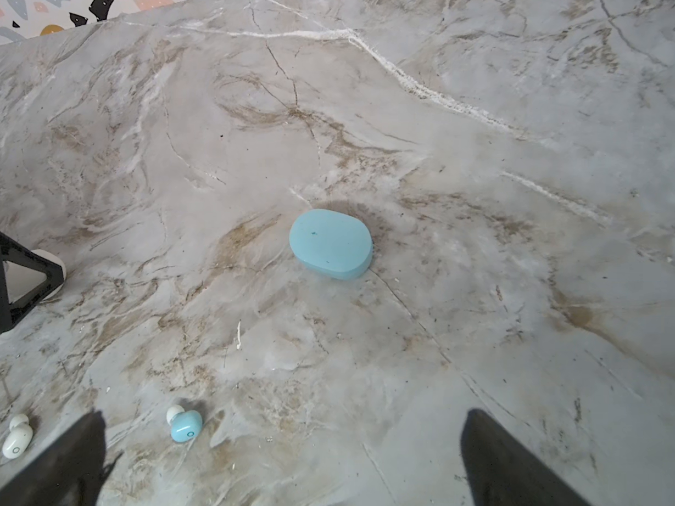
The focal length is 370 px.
- Please tell me the depth of the surface at <383, 223> as seen from the camera. Measure in millimetres. Number only.
= 282
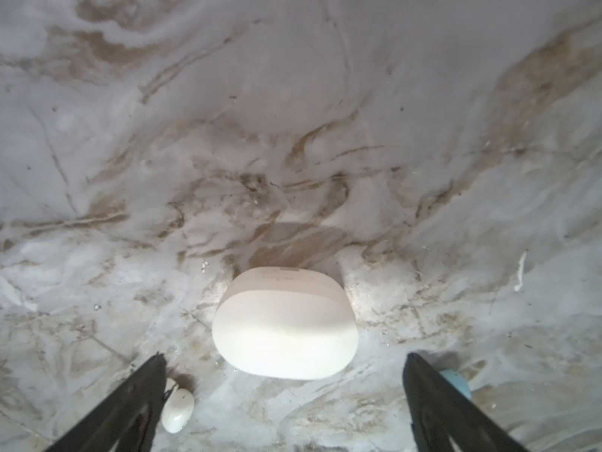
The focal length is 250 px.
- Please tell me the depth of the surface at <119, 400> as seen from the camera. Measure in millimetres. Number only.
= 68
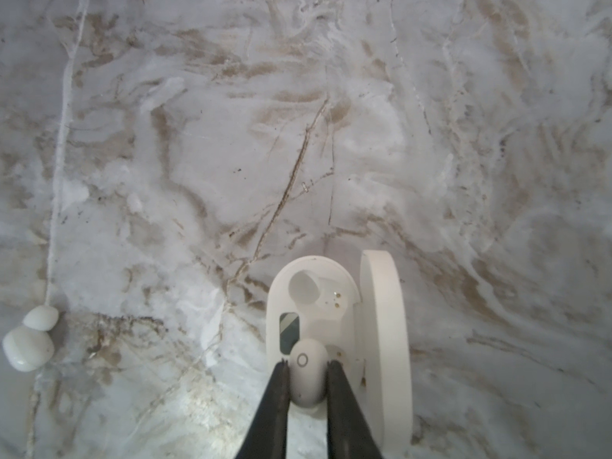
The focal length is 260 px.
- Please tell me the depth of the surface at <415, 97> as seen from the camera. Measure in millimetres. Number only.
= 136
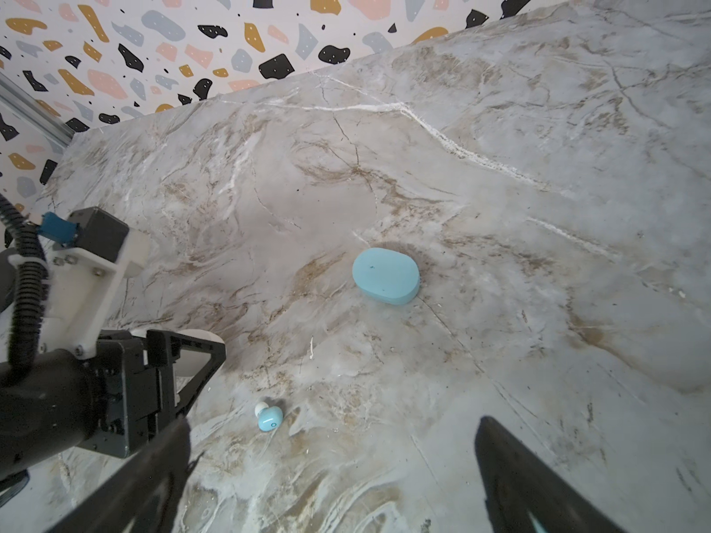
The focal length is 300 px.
- Please tell me the depth of the surface at <91, 392> as seen from the camera. Measure in millimetres. Number only.
= 161
